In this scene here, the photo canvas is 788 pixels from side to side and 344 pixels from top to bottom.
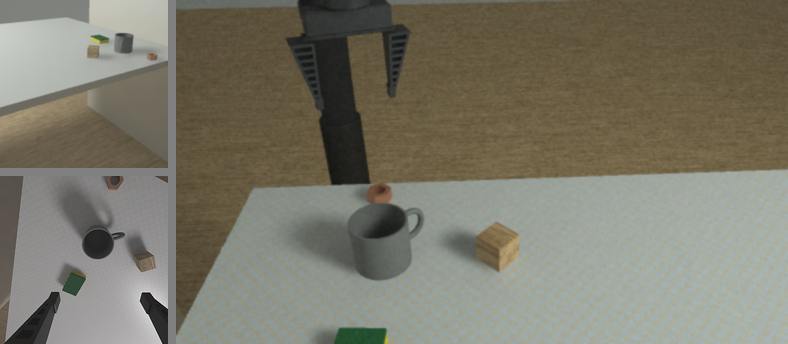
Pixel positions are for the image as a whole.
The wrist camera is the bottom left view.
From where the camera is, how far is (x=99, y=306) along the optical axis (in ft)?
1.577

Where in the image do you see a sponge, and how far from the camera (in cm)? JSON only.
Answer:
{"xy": [74, 283], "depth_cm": 40.7}

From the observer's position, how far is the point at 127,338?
0.564 meters

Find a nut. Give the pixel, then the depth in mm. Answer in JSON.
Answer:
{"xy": [114, 187], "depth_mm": 272}

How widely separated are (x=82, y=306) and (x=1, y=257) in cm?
62.6

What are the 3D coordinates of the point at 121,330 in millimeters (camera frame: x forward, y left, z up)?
(539, -193, -364)

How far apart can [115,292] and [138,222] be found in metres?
0.280

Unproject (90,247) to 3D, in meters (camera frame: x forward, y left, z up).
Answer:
(0.362, -0.023, 0.044)

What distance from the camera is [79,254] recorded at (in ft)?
1.255

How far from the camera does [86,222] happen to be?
0.333 metres

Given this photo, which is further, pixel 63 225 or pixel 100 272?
pixel 100 272

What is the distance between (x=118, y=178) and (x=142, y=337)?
721 mm

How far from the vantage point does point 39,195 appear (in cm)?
31.5

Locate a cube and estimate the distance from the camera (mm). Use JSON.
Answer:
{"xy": [145, 261], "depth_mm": 322}

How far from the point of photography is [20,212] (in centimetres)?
33.9

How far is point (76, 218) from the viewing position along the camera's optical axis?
13.04 inches

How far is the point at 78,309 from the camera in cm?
49.9

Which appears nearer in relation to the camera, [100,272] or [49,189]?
[49,189]

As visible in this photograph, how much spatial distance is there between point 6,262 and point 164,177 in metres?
1.555

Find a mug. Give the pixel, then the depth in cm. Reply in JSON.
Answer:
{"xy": [99, 241], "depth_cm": 35.2}
